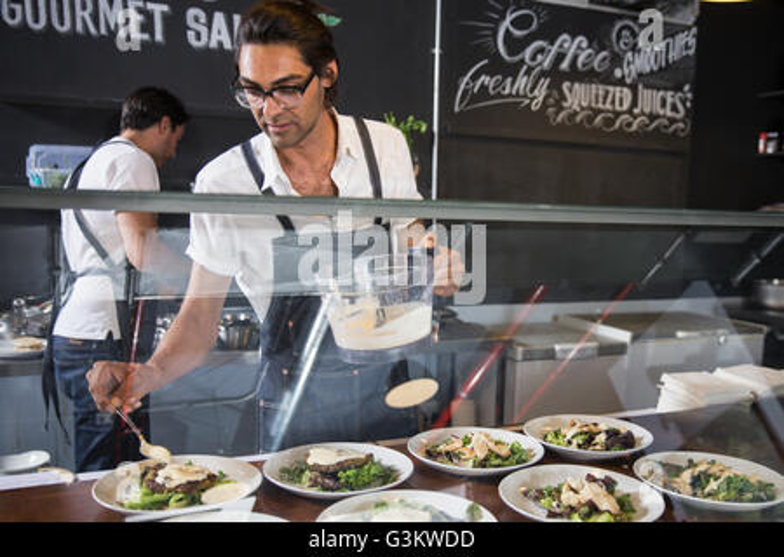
distance from the white plate at pixel (406, 495) to the plastic container at pixel (382, 308)? In feet, please. No need to be exact.
1 ft

I need to know which is larger in reality, the white plate at pixel (406, 495) or the salad greens at pixel (340, 477).
the white plate

Length of the plate of salad at pixel (176, 484) (longest side)? In feet, please. No need to be exact.
1 ft

